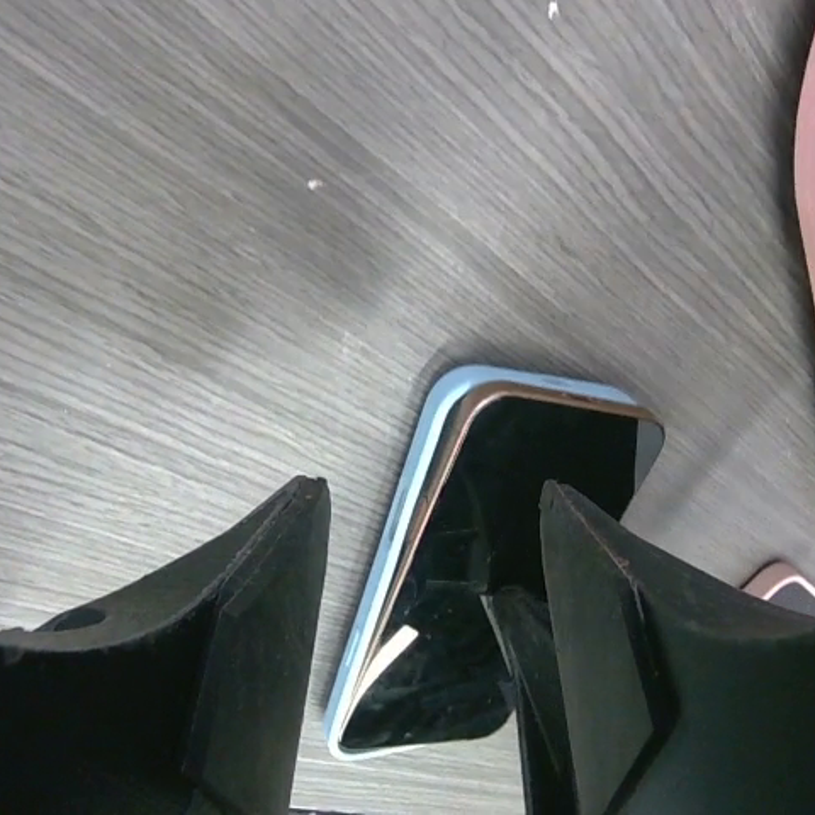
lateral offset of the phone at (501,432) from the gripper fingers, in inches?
Right: 0.8 inches
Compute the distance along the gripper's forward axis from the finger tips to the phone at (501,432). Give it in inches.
1.6 inches
